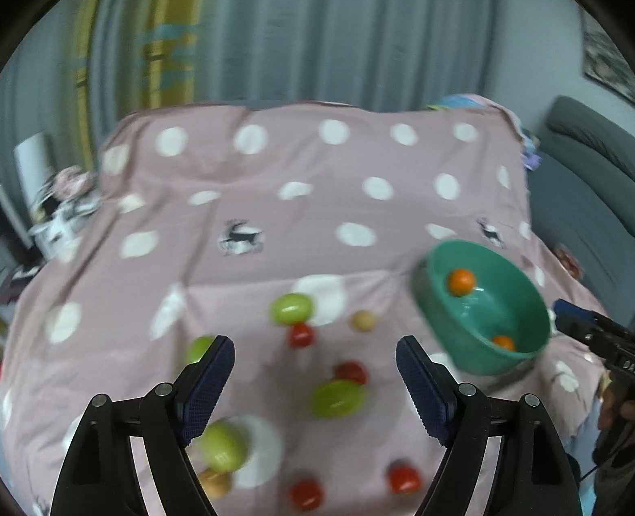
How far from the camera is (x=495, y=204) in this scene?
0.551 metres

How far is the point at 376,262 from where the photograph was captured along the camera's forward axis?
0.391m

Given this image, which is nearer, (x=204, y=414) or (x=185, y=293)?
(x=204, y=414)

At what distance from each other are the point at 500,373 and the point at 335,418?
0.205 meters

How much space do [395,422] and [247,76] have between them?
106.0 cm

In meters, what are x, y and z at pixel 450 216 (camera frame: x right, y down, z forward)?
(0.337, -0.109, 0.567)

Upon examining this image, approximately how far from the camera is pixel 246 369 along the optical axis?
23.1 centimetres

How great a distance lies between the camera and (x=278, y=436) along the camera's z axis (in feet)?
0.595

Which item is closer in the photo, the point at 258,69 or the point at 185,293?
the point at 185,293

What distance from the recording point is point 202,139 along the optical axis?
0.479 m

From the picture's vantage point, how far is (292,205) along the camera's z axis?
0.493 metres

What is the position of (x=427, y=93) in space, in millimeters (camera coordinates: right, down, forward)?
(533, -813, 945)

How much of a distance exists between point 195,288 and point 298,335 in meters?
0.133

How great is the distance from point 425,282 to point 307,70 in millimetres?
926

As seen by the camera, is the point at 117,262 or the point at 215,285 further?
the point at 117,262

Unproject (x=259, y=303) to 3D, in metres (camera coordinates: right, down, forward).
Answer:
(-0.068, 0.053, 0.285)

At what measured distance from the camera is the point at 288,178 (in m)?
0.555

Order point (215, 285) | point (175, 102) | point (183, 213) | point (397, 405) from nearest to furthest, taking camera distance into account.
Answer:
1. point (397, 405)
2. point (215, 285)
3. point (183, 213)
4. point (175, 102)

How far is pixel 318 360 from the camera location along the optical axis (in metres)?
0.252

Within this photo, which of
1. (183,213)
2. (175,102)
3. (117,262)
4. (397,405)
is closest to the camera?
(397,405)

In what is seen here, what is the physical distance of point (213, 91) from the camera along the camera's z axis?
71.7cm

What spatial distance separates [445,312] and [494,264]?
0.616 feet

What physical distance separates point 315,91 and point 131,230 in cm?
87.3
